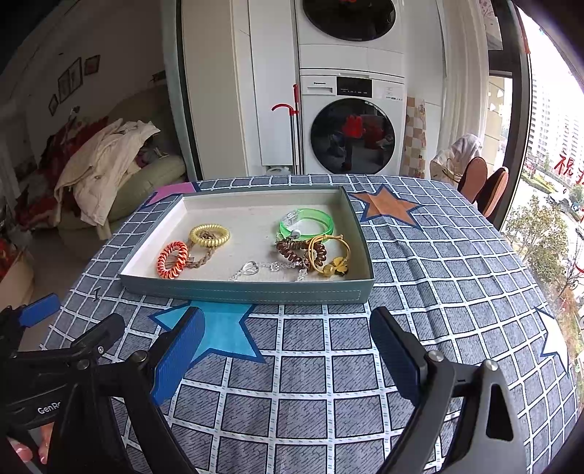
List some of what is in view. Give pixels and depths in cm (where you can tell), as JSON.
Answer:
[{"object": "green bangle", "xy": [307, 221]}, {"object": "orange spiral hair tie", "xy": [172, 260]}, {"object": "yellow spiral hair tie", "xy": [210, 235]}, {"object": "grey-green tray", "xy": [245, 294], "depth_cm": 21.2}, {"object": "brown spiral tie", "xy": [292, 250]}, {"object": "silver chain", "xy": [275, 267]}]

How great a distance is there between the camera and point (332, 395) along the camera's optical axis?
147 mm

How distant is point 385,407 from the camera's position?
13.1 cm

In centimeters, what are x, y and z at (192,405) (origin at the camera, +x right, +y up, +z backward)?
(-7.7, -12.9, -14.0)

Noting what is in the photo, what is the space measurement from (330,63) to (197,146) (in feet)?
2.734

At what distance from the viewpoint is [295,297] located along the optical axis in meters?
0.211

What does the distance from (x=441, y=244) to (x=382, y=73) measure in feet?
3.714

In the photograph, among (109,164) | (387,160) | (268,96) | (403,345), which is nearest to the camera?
(403,345)

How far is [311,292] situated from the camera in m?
0.205

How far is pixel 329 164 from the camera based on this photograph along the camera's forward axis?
1.239 metres

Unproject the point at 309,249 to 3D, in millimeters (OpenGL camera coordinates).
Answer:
(26, -1, -248)

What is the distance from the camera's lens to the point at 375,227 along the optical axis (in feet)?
1.038

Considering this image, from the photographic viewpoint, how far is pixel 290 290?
0.671 feet

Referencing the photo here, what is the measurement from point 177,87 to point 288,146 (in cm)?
73.1

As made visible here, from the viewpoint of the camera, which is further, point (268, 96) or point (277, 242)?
point (268, 96)

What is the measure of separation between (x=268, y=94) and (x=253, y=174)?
0.492 metres

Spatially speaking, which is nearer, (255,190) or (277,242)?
(277,242)

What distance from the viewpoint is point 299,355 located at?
0.177m
